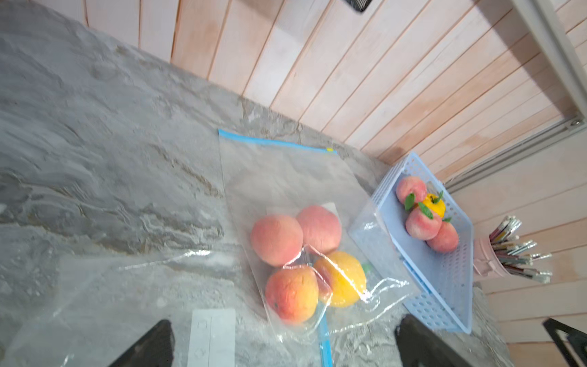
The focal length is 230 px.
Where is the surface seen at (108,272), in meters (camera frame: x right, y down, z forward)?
(-0.195, 0.089, 0.232)

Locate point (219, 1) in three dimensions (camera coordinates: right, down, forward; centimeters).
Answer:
(-10.8, -24.6, 34.3)

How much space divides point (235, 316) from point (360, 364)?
0.680 ft

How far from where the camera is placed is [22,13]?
1.034 feet

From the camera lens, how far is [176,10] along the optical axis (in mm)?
345

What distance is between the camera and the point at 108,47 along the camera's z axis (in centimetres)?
36.2

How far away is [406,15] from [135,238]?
50.9 cm

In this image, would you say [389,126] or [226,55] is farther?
[389,126]

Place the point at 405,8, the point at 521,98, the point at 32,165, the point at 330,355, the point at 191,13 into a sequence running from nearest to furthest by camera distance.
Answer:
the point at 32,165 < the point at 330,355 < the point at 191,13 < the point at 405,8 < the point at 521,98

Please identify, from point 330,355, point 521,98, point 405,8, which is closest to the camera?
point 330,355

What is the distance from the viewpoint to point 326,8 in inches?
14.61

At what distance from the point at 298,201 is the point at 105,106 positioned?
31.9 centimetres

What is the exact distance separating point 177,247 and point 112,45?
327 millimetres

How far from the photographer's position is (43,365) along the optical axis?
179 millimetres

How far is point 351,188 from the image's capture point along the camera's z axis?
20.85 inches

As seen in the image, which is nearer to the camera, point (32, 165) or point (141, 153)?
point (32, 165)

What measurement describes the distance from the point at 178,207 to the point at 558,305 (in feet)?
2.83

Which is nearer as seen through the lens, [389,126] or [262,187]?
[262,187]

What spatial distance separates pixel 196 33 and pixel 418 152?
614mm

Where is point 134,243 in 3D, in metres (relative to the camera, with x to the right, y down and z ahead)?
(-0.184, 0.065, 0.257)

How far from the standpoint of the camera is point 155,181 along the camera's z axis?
303 mm

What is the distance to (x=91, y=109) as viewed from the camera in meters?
0.30

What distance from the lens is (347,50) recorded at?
1.409 ft
